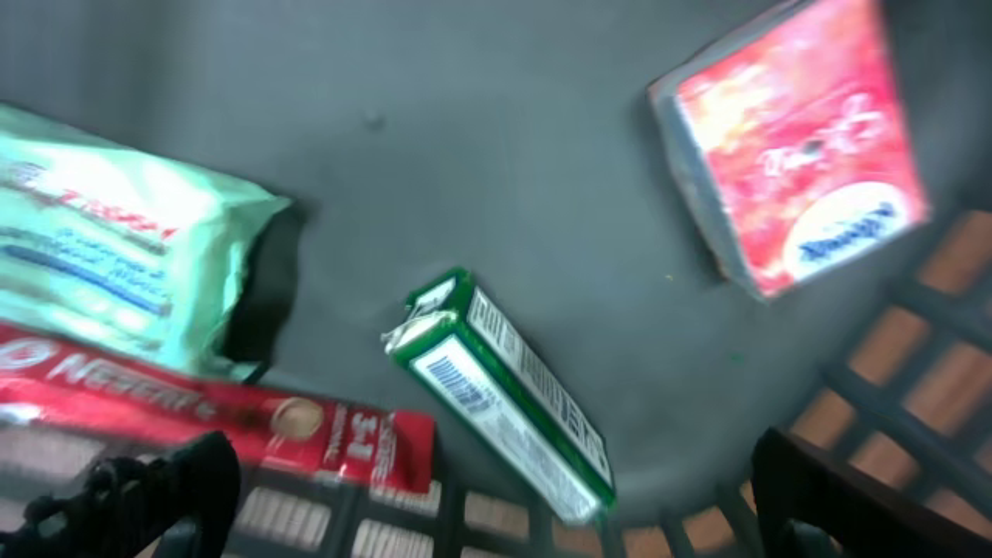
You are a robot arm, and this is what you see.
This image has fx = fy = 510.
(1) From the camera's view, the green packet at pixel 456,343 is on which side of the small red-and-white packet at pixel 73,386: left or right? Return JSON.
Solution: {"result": "right"}
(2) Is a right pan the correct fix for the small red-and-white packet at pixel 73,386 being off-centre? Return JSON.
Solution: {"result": "no"}
